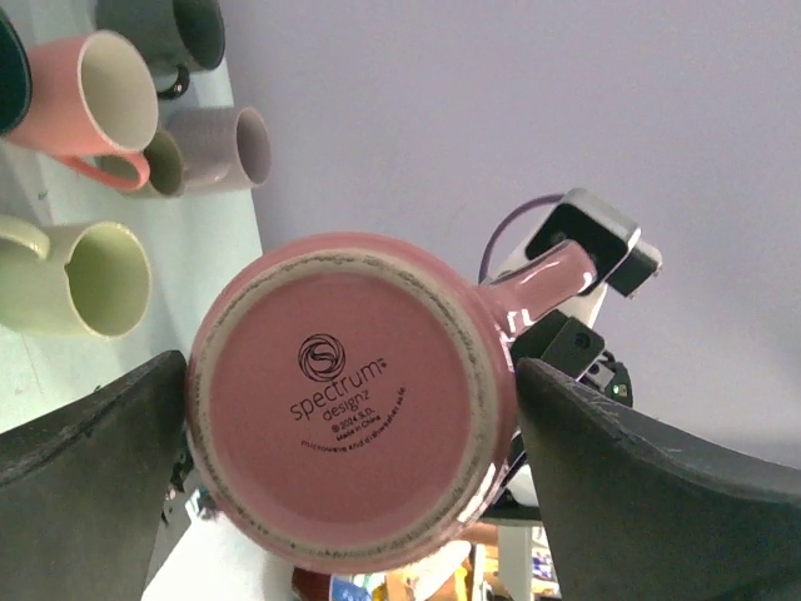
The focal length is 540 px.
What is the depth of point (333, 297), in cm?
12.2
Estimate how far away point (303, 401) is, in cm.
12.5
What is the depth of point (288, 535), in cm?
12.7
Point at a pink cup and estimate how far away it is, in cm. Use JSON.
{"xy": [353, 401], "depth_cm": 12.3}
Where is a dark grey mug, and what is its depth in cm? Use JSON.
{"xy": [173, 28], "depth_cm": 47.1}
